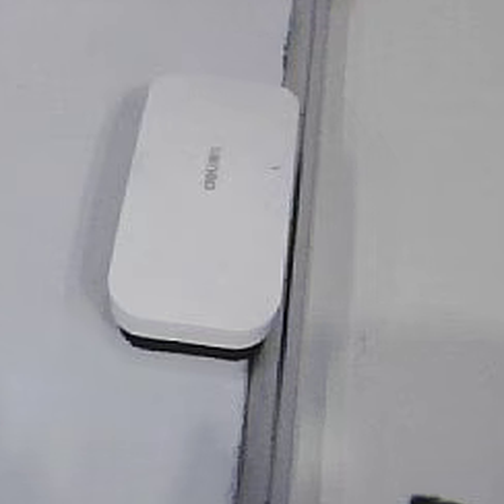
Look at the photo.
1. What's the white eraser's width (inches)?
Around 2.4in, I'd say.
